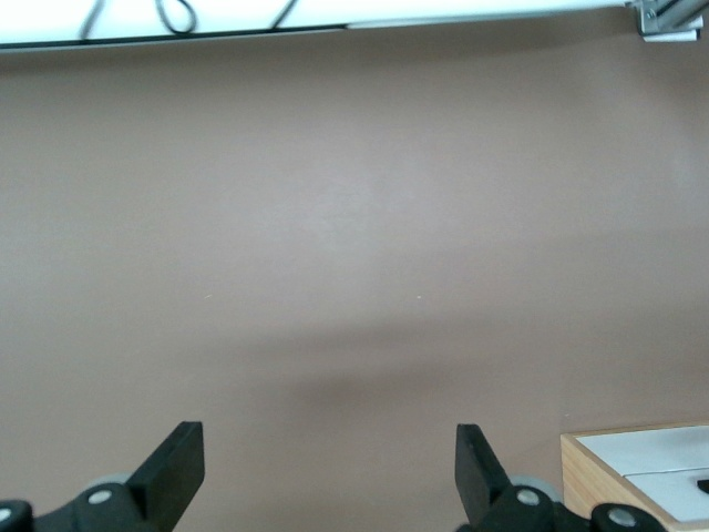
Operator: Along the viewing direction, how far away is the spot at pixel (x=57, y=422)? Round it. Tell me briefly.
Robot: That's 56 cm.
Operator: Need depth of the casing at (x=586, y=488) from the camera. Round it. Tell me briefly.
Robot: Close to 52 cm.
Operator: Depth of the spot at pixel (x=432, y=499) from the viewer? Round it. Tell me briefly.
Robot: About 57 cm.
Operator: What distance is the spot at pixel (x=607, y=261) from the camera at? Round it. Tell me briefly.
Robot: 57 cm from the camera.
Operator: Range to the spot at pixel (x=170, y=167)? Round it. Tell me briefly.
Robot: Its depth is about 54 cm.
Operator: Give the 3D distance separating the casing at (x=586, y=488) and the spot at pixel (x=170, y=167). Round it. Tell me briefly.
Robot: 65 cm or so.
Operator: Judging from the image, how far is the spot at pixel (x=492, y=163) from the spot at pixel (x=60, y=371)? Round it. Tell me briefly.
Robot: Estimated: 62 cm.
